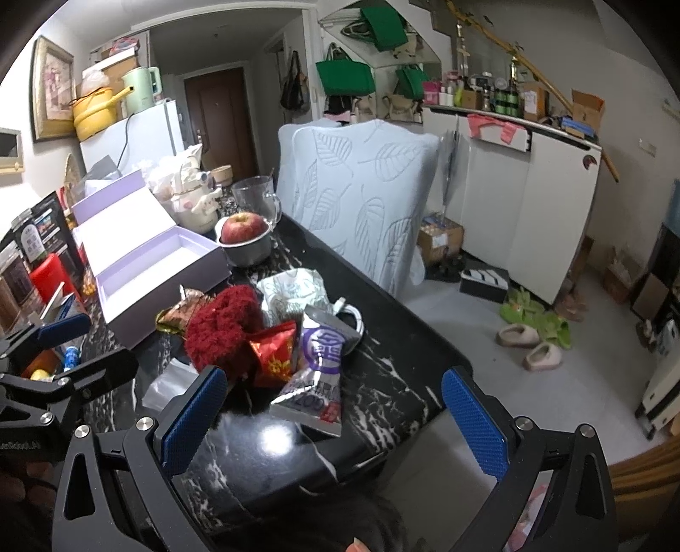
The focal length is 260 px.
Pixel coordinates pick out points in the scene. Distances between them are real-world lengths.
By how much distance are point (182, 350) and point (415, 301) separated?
1280 mm

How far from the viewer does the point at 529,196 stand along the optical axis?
1037mm

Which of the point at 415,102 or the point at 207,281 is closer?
the point at 207,281

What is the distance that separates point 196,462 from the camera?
7.21 inches

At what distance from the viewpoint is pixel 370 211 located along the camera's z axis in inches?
20.37

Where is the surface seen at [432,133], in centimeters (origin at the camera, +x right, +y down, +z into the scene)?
(64.4, -103.1, 141.1)

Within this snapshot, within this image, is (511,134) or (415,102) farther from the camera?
(415,102)

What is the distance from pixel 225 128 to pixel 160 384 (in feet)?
13.405

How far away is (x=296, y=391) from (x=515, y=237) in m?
1.524

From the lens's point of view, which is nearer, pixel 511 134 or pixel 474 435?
pixel 474 435

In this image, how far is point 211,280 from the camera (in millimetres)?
390

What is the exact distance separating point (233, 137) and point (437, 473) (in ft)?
14.155

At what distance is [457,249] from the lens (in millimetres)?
1623

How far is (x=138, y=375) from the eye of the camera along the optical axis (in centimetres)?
26.1

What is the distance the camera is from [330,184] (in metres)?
0.600

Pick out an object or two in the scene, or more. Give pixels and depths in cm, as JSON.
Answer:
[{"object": "silver-purple pouch", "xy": [315, 365], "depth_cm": 22.1}]

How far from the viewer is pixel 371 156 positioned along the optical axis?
20.06 inches

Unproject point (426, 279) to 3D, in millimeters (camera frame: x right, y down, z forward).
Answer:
(563, -63, 1535)
